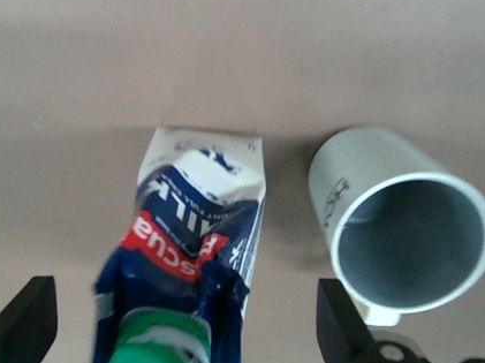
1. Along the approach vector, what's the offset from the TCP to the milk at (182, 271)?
0.7 centimetres
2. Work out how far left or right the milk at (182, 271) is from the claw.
0.2 centimetres to the left
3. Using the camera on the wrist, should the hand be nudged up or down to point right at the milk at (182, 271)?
up
